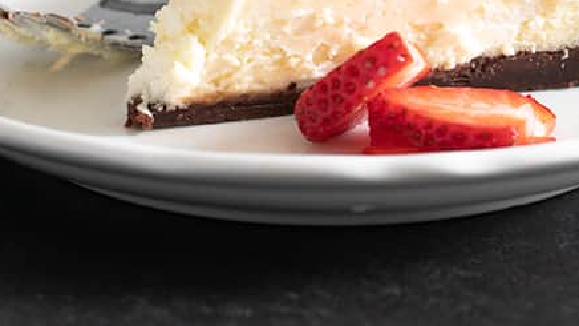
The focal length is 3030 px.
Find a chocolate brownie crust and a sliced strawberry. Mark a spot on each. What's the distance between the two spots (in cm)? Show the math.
Chocolate brownie crust: pixel (489, 72), depth ≈ 62.2 cm
Sliced strawberry: pixel (454, 120), depth ≈ 57.2 cm
Offset in the image plane ≈ 1.1 cm
Depth offset = 62.2 - 57.2 = 5.0 cm
Straight-line distance = √(offset in the image plane² + depth offset²) = √(1.1² + 5.0²) = 5.1 cm
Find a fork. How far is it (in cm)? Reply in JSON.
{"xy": [114, 8], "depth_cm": 64.6}
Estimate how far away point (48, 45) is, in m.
0.62
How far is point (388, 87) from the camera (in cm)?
58.4
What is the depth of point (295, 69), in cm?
61.2
